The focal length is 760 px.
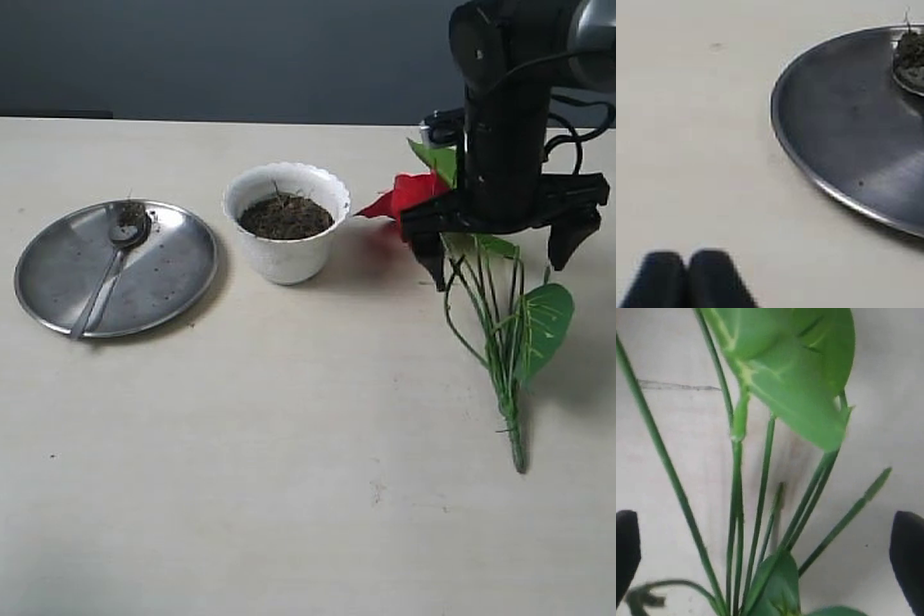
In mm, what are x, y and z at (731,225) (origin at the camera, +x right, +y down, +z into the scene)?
(-19, 35, 378)

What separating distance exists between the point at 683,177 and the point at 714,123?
2.06 inches

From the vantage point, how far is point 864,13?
56.2 cm

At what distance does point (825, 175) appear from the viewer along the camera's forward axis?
39.6cm

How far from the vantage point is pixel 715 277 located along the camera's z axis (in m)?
0.106

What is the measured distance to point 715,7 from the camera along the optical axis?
0.561 m

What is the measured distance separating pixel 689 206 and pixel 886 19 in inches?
9.53

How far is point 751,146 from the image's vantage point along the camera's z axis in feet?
1.409

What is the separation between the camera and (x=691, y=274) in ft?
0.352

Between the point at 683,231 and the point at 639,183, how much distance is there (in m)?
0.044

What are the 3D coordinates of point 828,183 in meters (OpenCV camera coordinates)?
(0.029, 0.014, 0.389)

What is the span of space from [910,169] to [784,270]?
0.329 ft

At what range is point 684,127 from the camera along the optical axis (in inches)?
17.30

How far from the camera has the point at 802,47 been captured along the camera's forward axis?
20.41 inches

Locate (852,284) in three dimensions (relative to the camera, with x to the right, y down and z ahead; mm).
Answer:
(36, 58, 354)

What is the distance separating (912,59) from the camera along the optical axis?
48.3 cm
